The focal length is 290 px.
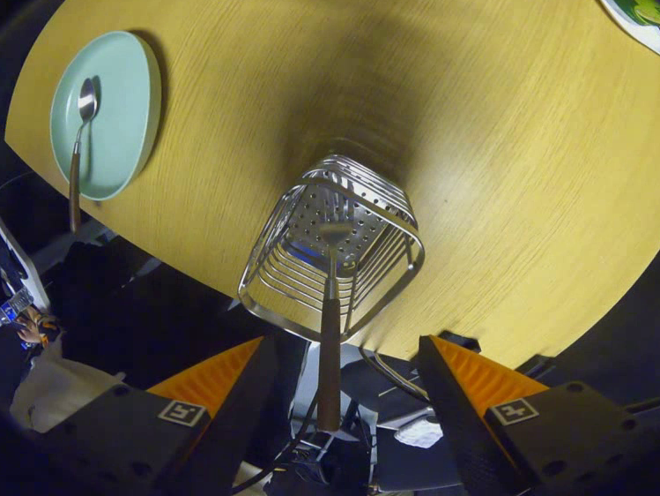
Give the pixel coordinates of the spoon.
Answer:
(78, 146)

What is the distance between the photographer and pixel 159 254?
0.946 feet

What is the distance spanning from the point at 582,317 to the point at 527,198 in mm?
227

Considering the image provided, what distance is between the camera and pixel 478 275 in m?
0.242

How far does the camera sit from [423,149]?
0.191 metres

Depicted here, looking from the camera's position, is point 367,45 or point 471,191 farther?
point 471,191

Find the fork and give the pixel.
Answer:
[330, 318]

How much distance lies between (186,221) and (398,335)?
260 millimetres

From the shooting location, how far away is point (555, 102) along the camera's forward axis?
0.478 ft

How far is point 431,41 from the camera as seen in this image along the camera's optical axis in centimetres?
14.4

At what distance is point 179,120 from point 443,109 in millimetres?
216

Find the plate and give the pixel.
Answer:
(120, 110)

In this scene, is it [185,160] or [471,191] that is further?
[185,160]

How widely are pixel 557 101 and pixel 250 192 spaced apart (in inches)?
10.67

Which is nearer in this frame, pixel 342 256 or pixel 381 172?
pixel 381 172

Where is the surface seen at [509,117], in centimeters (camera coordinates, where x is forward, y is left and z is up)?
(16.4, -13.3, 11.0)

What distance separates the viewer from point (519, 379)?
87mm

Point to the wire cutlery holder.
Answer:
[344,243]

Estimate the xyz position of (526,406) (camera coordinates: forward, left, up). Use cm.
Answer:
(6.2, -6.0, -5.9)

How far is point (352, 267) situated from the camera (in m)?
0.246

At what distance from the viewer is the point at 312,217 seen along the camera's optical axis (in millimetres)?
218

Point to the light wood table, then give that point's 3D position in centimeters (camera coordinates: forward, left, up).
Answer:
(503, 168), at (18.6, -13.3, 6.9)
